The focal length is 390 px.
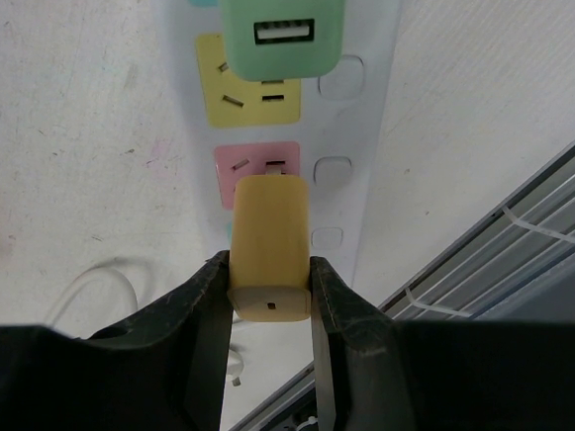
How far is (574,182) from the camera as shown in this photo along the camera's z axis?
0.230 meters

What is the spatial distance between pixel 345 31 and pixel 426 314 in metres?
0.259

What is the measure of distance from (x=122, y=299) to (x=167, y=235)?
0.074 m

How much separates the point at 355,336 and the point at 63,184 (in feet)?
0.585

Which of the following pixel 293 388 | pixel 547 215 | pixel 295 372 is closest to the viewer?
pixel 547 215

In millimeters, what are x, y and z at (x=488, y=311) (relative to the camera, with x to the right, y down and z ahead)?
(167, 80, 320)

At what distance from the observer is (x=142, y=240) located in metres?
0.226

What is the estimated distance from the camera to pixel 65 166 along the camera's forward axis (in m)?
0.186

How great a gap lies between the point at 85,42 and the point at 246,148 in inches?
2.90

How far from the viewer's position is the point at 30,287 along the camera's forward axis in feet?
0.806

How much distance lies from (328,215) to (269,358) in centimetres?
20.8

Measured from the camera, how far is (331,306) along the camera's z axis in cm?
9.2

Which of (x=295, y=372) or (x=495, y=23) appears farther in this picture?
(x=295, y=372)

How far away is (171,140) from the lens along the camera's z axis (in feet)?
0.596

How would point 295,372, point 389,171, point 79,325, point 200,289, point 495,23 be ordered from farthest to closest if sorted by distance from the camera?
point 295,372 > point 79,325 > point 389,171 > point 495,23 > point 200,289

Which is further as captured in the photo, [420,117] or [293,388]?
[293,388]

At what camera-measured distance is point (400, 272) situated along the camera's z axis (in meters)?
0.271

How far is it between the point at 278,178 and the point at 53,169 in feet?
0.388

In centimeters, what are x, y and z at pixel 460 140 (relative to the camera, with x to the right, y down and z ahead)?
(8.8, -3.8, 19.7)

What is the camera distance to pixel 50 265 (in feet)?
0.768

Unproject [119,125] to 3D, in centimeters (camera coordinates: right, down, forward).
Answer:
(-7.5, -4.1, 17.4)

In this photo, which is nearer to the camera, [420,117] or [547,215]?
[420,117]

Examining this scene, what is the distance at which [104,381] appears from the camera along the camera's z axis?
49 millimetres
